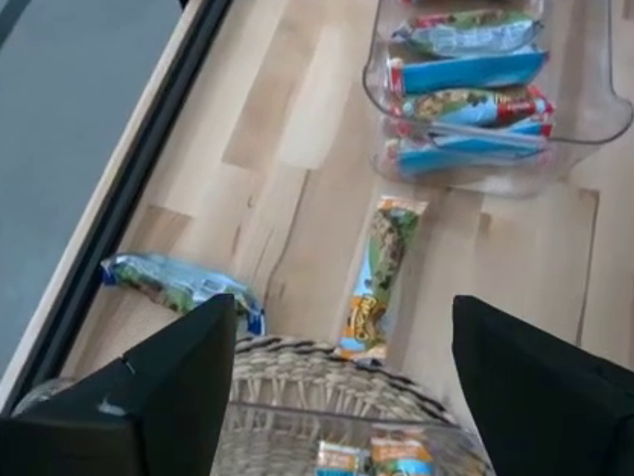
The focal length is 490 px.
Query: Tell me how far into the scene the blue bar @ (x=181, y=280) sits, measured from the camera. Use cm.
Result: Estimated at 36.5cm.
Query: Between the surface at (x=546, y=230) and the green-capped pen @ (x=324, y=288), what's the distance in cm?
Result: I don't see the green-capped pen anywhere in the frame.
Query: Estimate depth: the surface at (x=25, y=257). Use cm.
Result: About 130.8cm from the camera.
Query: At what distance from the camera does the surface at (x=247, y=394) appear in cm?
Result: I'd say 35.3cm.
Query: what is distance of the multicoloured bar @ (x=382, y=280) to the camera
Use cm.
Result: That's 35.6cm.
